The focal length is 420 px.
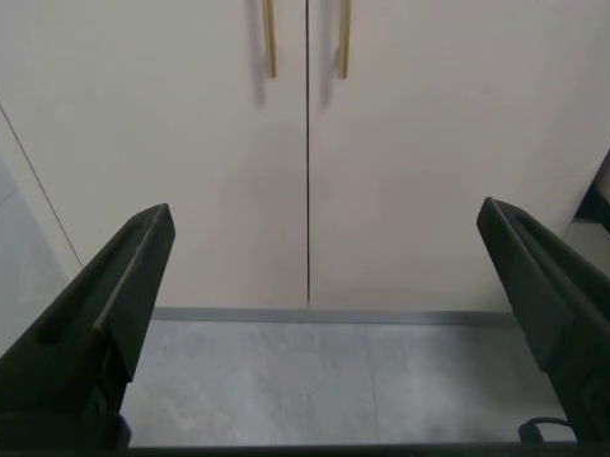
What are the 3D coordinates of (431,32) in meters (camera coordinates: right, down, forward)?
(0.139, -0.215, 0.451)

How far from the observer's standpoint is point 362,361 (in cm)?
79.9

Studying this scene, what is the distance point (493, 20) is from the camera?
0.441 m

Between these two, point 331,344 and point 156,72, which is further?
point 331,344

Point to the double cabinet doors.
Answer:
(308, 128)

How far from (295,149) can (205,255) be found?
25.0 cm

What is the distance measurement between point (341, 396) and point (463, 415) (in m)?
0.217

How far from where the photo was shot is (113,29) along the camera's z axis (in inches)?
17.95

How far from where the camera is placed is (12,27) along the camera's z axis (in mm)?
456

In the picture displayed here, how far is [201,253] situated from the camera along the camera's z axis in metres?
0.676

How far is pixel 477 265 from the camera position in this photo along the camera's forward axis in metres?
0.679

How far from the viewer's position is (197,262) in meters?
0.689

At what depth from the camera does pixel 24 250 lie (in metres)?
0.611

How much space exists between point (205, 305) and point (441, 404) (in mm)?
466

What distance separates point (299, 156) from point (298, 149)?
0.012 metres

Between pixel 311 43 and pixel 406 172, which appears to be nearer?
pixel 311 43

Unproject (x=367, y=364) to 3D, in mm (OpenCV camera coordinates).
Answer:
(123, 265, 792)
